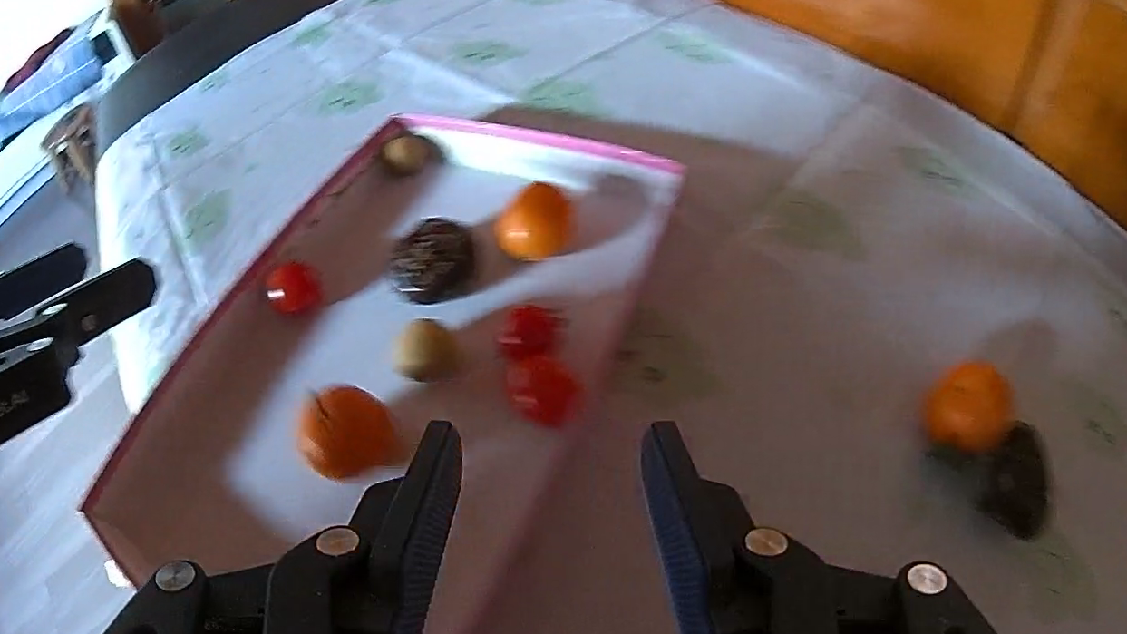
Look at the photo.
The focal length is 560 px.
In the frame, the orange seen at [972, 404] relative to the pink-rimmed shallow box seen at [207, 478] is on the right.
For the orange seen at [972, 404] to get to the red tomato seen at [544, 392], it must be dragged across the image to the left.
